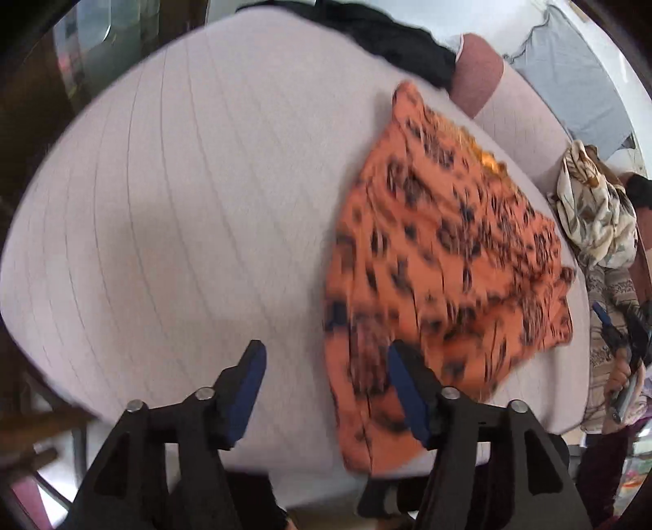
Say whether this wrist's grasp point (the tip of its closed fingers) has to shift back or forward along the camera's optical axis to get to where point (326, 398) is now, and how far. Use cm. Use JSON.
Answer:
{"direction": "forward", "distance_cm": 2.4}

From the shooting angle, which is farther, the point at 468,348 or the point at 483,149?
the point at 483,149

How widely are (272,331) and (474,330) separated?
17.5 cm

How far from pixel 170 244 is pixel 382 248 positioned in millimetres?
154

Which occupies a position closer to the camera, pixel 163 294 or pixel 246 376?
pixel 246 376

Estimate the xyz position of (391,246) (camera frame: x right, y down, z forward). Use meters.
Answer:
(0.053, -0.027, 0.196)

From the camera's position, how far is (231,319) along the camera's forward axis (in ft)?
0.473

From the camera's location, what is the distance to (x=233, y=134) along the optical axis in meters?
0.179

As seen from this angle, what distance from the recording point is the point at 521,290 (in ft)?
0.848

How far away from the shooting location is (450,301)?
0.672 ft

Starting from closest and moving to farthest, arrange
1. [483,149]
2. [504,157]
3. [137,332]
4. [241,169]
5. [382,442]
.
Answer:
[137,332]
[382,442]
[241,169]
[483,149]
[504,157]

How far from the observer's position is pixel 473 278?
22.3 centimetres

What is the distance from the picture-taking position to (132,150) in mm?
141

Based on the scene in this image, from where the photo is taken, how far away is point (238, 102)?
194mm

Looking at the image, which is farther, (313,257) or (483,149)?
(483,149)

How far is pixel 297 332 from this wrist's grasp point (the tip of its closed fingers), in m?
0.034

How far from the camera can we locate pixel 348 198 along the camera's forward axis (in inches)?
7.56

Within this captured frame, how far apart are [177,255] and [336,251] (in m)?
0.109

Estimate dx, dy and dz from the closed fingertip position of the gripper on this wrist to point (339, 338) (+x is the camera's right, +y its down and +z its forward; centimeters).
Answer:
(0.9, 0.3, 2.8)

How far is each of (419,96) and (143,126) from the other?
343 mm

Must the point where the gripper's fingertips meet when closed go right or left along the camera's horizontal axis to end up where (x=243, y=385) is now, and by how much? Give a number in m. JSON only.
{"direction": "left", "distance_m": 0.028}

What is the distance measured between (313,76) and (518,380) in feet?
1.558

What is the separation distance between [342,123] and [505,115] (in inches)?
21.45

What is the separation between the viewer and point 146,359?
11.9 centimetres

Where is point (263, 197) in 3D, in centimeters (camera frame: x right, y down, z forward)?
(-4.5, -6.0, 17.1)

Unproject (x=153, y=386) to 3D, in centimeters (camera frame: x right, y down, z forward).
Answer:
(-10.6, 6.6, 11.7)

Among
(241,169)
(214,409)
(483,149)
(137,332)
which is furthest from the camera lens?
(483,149)
